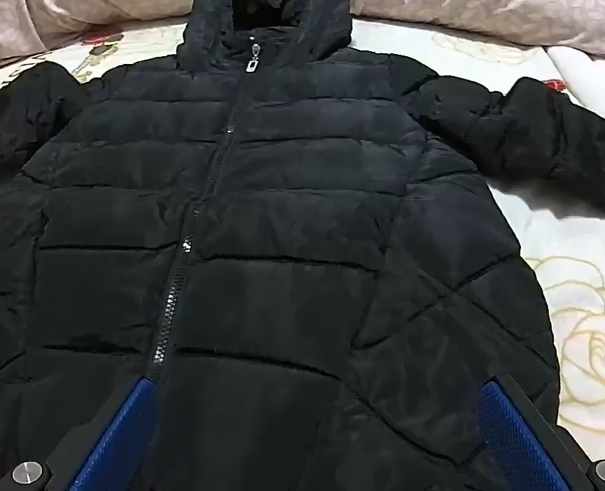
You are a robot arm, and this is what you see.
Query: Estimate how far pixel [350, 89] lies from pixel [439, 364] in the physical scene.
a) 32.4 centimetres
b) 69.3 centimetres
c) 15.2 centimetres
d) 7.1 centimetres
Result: a)
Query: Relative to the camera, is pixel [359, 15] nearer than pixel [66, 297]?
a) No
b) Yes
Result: a)
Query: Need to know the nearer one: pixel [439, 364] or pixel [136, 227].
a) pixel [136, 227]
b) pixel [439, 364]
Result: b)
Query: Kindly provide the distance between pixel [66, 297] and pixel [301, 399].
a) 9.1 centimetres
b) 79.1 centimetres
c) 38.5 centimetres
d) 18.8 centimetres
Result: d)
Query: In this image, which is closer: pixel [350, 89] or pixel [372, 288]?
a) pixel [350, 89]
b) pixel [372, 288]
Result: b)
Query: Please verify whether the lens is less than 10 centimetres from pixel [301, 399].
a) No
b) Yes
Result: a)
